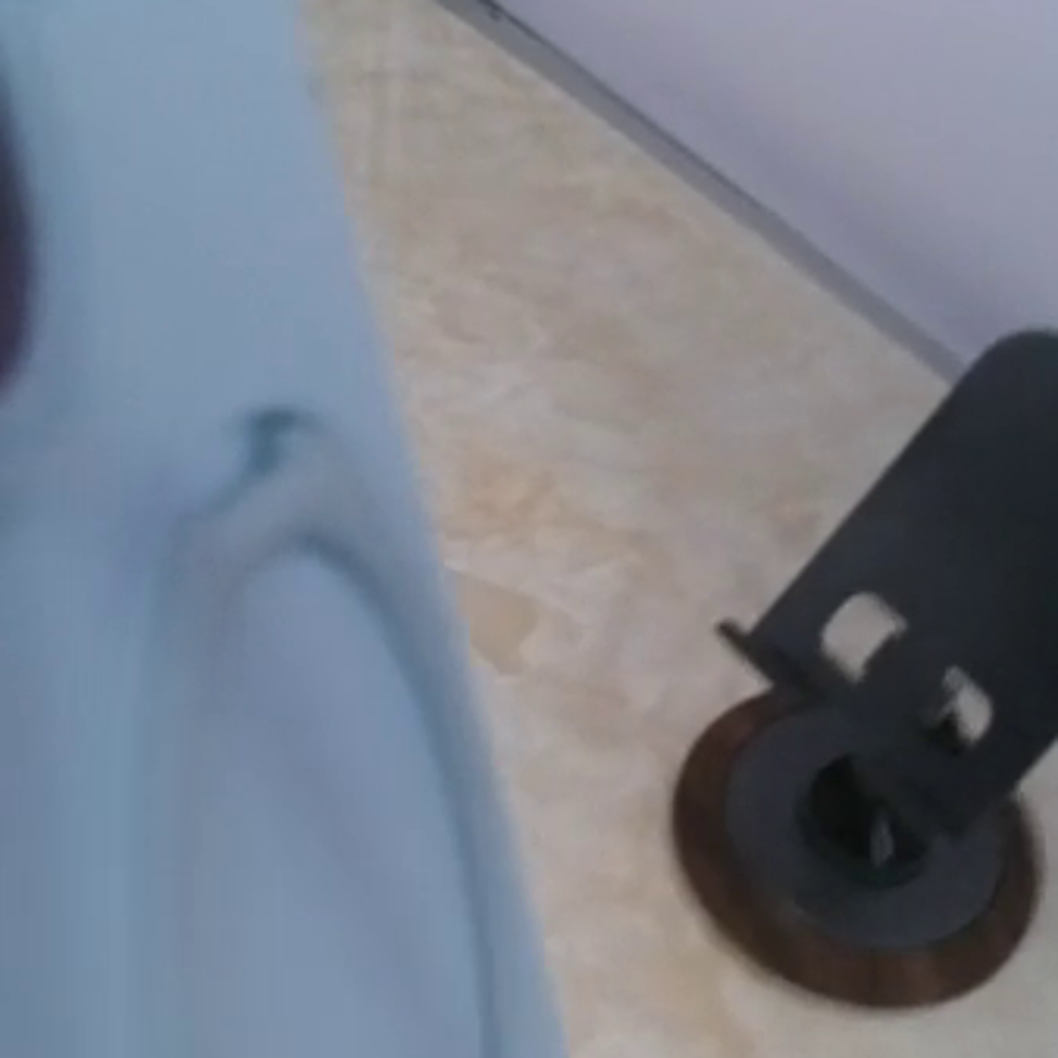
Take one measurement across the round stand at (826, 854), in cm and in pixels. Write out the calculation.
Actual size ≈ 9.1 cm
Opposite edges: (679, 784), (1015, 946)
Size in pixels = sqrt((1015 - 679)^2 + (946 - 784)^2) = 373 px
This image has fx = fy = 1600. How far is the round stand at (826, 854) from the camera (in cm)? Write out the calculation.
Distance from the camera = focal length * actual size / size in pixels = 1600 * 9.1 / 373 = 39.0 cm
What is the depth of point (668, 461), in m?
0.471
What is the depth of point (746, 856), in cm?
37.3
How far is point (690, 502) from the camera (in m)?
0.461
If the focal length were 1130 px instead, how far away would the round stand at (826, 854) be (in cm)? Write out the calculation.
Distance from the camera = focal length * actual size / size in pixels = 1130 * 9.1 / 373 = 27.6 cm
